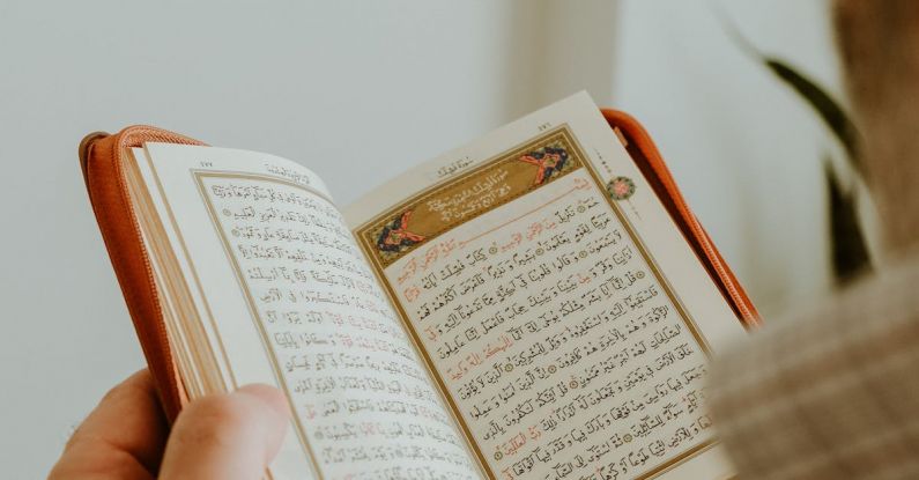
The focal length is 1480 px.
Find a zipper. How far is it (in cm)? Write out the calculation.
Location: (121, 178)
Opposite edges: (126, 127), (179, 405)
Apparent size = sqrt((179 - 126)^2 + (405 - 127)^2) = 283 px
Actual size ≈ 10.0 cm
Depth = focal length * actual size / apparent size = 1480 * 10.0 / 283 = 52.3 cm
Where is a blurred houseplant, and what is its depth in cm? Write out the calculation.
Location: (849, 141)
Opposite edges: (726, 21), (867, 271)
Apparent size = sqrt((867 - 726)^2 + (271 - 21)^2) = 287 px
Actual size ≈ 18.2 cm
Depth = focal length * actual size / apparent size = 1480 * 18.2 / 287 = 93.9 cm
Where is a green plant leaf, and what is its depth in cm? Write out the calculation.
Location: (806, 94)
Opposite edges: (716, 10), (865, 171)
Apparent size = sqrt((865 - 716)^2 + (171 - 10)^2) = 219 px
Actual size ≈ 13.6 cm
Depth = focal length * actual size / apparent size = 1480 * 13.6 / 219 = 91.9 cm
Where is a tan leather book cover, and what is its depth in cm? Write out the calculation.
Location: (145, 286)
Opposite edges: (108, 244), (695, 216)
Apparent size = sqrt((695 - 108)^2 + (244 - 216)^2) = 588 px
Actual size ≈ 20.3 cm
Depth = focal length * actual size / apparent size = 1480 * 20.3 / 588 = 51.1 cm
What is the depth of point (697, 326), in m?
0.589
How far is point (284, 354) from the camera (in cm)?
50.4
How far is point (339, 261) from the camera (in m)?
0.550
